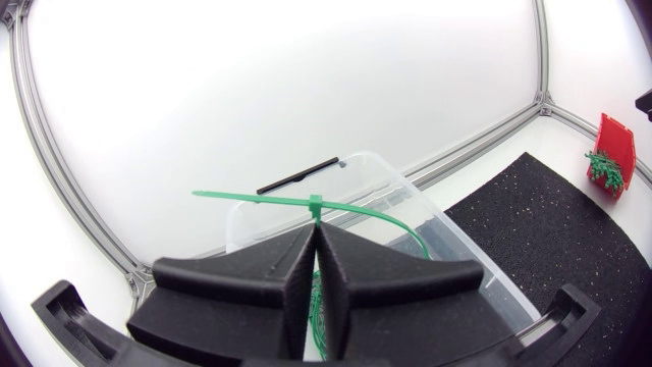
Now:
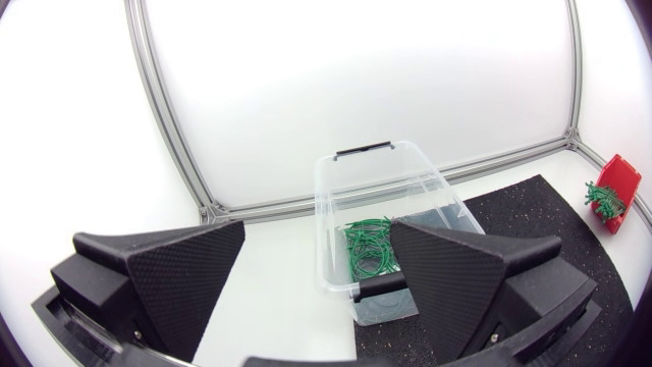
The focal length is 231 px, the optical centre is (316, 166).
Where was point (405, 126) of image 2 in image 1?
[354, 128]
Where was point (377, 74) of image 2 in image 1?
[302, 63]
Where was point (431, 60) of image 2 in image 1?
[376, 32]
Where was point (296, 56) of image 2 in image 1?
[184, 60]
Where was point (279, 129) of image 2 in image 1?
[183, 167]
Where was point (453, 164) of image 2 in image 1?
[422, 163]
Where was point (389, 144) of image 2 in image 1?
[337, 162]
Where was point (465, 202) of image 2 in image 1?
[448, 211]
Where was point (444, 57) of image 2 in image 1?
[394, 26]
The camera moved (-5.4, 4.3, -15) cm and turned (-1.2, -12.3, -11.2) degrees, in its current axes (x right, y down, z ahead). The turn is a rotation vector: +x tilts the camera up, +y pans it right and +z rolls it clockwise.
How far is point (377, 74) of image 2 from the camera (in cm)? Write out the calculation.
Same point in image 1: (302, 63)
Lens distortion: too large to triangulate
Depth ≈ 46.1 cm
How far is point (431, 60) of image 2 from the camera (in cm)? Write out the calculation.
Same point in image 1: (376, 32)
Lens distortion: too large to triangulate
Depth ≈ 43.7 cm
